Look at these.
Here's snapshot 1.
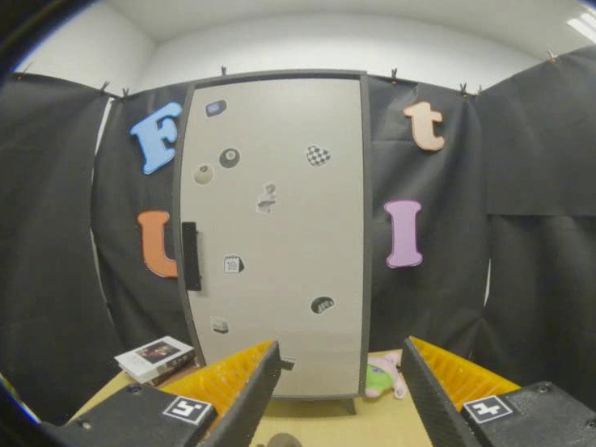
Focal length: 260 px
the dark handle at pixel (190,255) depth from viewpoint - 49.9 centimeters
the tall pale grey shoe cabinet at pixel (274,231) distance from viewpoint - 48.2 centimeters
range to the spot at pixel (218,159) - 48.3 centimeters
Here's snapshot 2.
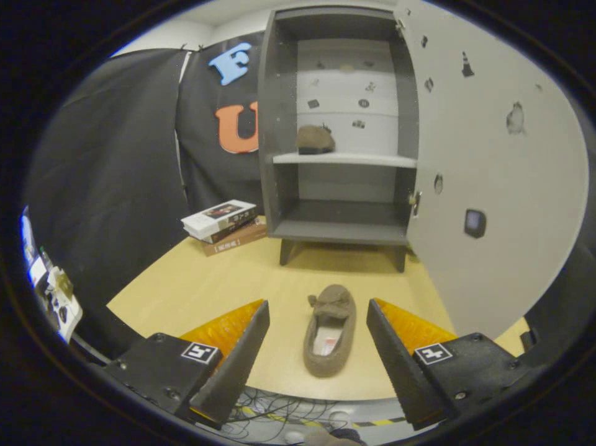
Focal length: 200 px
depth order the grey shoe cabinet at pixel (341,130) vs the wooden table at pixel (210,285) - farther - The grey shoe cabinet
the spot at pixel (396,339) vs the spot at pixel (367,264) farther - The spot at pixel (367,264)
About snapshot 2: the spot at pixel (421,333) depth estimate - 7.9 centimeters
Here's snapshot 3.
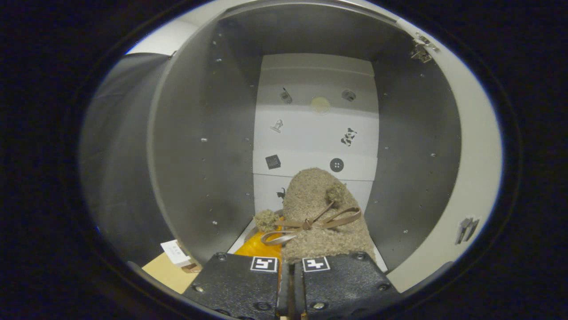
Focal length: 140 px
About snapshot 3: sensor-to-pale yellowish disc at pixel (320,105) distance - 33.1 centimeters
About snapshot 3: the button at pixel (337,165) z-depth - 34.6 centimeters
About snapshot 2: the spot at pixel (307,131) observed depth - 44.5 centimeters
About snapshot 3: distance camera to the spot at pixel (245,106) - 28.9 centimeters
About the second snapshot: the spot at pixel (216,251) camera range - 66.7 centimeters
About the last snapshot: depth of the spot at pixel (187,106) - 13.6 centimeters
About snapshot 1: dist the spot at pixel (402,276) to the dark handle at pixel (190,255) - 81.5 centimeters
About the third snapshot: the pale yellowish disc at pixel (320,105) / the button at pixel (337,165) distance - 18.0 centimeters
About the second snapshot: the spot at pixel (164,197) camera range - 91.8 centimeters
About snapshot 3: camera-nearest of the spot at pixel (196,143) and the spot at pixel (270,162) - The spot at pixel (196,143)
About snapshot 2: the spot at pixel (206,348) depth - 6.8 centimeters
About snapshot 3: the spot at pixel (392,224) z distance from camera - 21.8 centimeters
